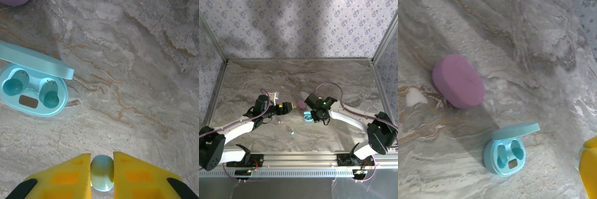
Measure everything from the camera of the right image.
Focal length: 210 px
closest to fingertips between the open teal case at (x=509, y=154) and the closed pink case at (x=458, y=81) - The closed pink case.
